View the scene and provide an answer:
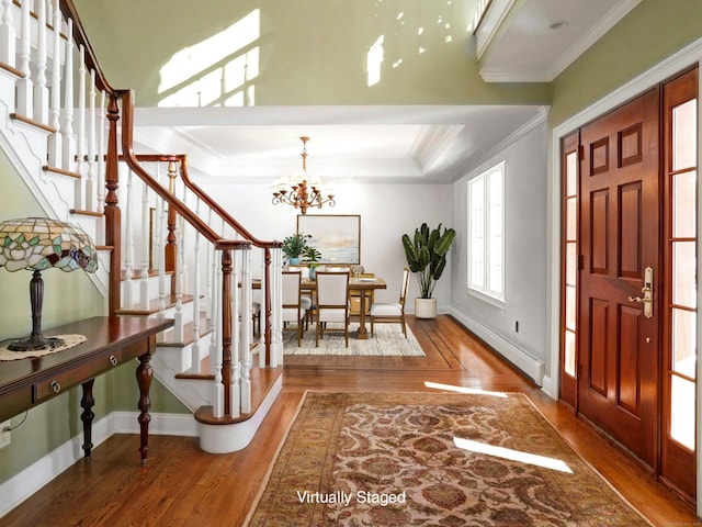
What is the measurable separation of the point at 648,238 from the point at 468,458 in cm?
155

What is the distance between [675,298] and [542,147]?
7.05ft

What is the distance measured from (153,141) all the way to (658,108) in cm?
530

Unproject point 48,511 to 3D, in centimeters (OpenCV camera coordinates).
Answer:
(-137, 112, 207)

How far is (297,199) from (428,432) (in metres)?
4.16

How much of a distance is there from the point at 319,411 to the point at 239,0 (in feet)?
11.0

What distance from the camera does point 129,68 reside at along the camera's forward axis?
12.5 feet

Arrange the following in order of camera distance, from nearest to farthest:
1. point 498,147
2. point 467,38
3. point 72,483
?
point 72,483
point 467,38
point 498,147

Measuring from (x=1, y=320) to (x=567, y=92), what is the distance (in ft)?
12.4

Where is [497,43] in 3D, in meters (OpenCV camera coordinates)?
(1.02, -1.53, 3.19)

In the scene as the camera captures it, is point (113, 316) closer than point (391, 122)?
Yes

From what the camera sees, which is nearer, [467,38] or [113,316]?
[113,316]

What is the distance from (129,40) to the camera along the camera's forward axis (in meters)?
3.79

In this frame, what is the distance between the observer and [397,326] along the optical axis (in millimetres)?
6980

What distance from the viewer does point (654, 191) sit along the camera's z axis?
2.39m

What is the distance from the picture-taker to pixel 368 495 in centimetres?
221

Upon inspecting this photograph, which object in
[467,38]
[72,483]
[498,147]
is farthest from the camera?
[498,147]

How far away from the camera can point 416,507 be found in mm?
2102

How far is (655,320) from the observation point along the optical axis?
239 centimetres

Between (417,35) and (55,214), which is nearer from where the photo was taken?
(55,214)

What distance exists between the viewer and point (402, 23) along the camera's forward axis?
12.3ft

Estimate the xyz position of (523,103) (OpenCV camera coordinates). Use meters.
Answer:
(1.41, -1.30, 3.73)

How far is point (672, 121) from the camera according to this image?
7.48 feet
